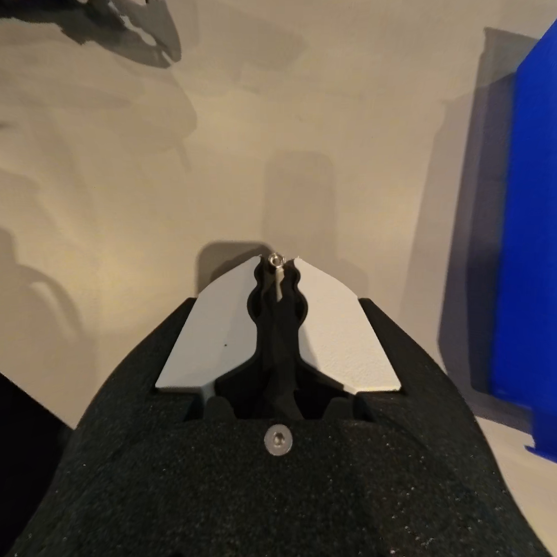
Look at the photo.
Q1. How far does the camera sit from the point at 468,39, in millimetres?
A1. roughly 209 mm

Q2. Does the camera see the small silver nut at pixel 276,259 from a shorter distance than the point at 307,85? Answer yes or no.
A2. yes

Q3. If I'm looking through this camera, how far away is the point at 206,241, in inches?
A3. roughly 6.0 in

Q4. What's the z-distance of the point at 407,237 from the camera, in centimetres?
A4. roughly 15.8 cm

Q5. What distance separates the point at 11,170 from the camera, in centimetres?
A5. roughly 15.9 cm

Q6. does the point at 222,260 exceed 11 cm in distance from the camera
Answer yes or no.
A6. yes

